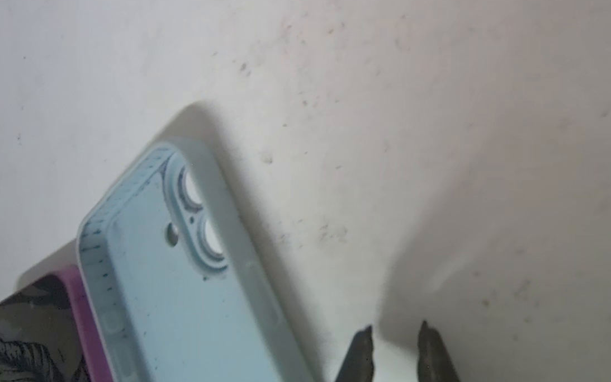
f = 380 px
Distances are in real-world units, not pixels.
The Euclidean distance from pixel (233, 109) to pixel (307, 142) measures 3.1 centimeters.
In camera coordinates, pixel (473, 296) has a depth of 9.0 centimeters.
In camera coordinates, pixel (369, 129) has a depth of 10.2 centimeters.
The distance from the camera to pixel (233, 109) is 13.0 centimeters.
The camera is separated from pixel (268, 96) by 12.2 centimeters.
